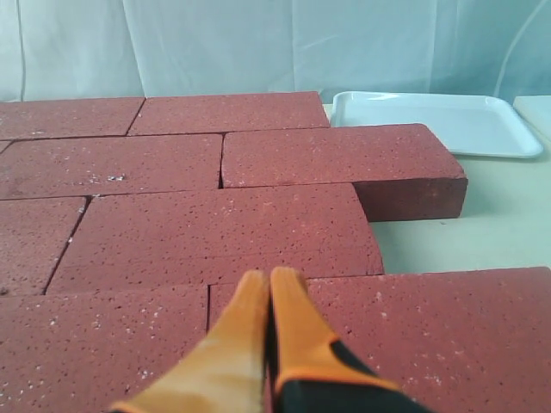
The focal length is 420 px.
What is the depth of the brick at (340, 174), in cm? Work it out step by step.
Physical size ≈ 23.4 cm
Edges: (223, 179), (462, 169)
Apparent size = √((462 - 223)² + (179 - 169)²) = 239 px
Depth = focal length · physical size / apparent size = 420 · 23.4 / 239 = 41.1 cm
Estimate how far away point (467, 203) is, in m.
0.46
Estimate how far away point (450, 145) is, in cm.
56.5
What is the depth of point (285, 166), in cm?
42.7
